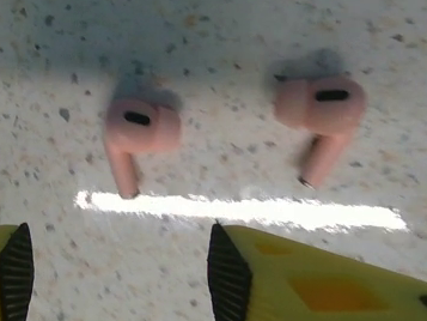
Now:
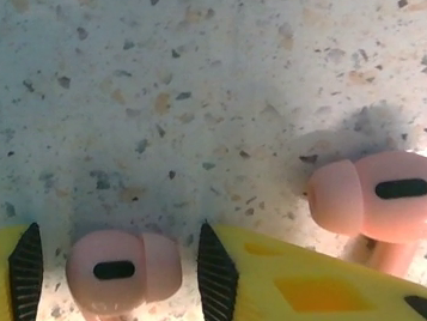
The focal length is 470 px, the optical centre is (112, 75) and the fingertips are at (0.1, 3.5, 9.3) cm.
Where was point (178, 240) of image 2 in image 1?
[183, 119]
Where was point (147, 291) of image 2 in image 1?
[155, 141]
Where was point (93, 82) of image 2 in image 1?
out of view
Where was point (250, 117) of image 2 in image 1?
[245, 41]
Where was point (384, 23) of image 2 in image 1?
out of view
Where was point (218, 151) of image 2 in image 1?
[219, 61]
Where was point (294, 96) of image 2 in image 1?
[277, 32]
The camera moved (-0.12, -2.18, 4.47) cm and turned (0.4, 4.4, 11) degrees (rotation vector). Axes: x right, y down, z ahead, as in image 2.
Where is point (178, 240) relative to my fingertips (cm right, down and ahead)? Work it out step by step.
Same point in image 1: (183, 119)
Lens distortion: small
With the camera's turn undone = (183, 119) rotated by (-0.4, -4.4, -11) degrees = (154, 111)
Disparity in y = 111 - 240 = -129 px
Pixels from centre = 111 - 75 = 36 px
Depth = (focal length × move down - pixels from centre × move ahead) / disparity = (470 × (-2.18) - 36 × 4.47) / (-129) = (-1024.6 - 160.92) / (-129) = -1185.52 / (-129) = 9.2 cm
Right of the camera = (x - centre x) × depth / focal length = (178 - 112) × 9.2 / 470 = 1.3 cm
Down from the camera = (y - centre y) × depth / focal length = (240 - 75) × 9.2 / 470 = 3.2 cm
Offset = (right, down, depth) - fingertips = (1.3, 3.2, 9.2) - (0.1, 3.5, 9.3) = (1.2, -0.3, -0.1) cm
Would the fingertips close on that exact spot? yes
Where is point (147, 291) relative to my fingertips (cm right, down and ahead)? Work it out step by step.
Same point in image 1: (155, 141)
Lens distortion: small
With the camera's turn undone = (155, 141) rotated by (-0.4, -4.4, -11) degrees = (131, 138)
Disparity in y = 138 - 291 = -153 px
Pixels from centre = 138 - 75 = 63 px
Depth = (focal length × move down - pixels from centre × move ahead) / disparity = (470 × (-2.18) - 63 × 4.47) / (-153) = (-1024.6 - 281.61) / (-153) = -1306.21 / (-153) = 8.5 cm
Right of the camera = (x - centre x) × depth / focal length = (147 - 112) × 8.5 / 470 = 0.6 cm
Down from the camera = (y - centre y) × depth / focal length = (291 - 75) × 8.5 / 470 = 3.9 cm
Offset = (right, down, depth) - fingertips = (0.6, 3.9, 8.5) - (0.1, 3.5, 9.3) = (0.5, 0.4, -0.8) cm
Would the fingertips close on that exact spot? yes
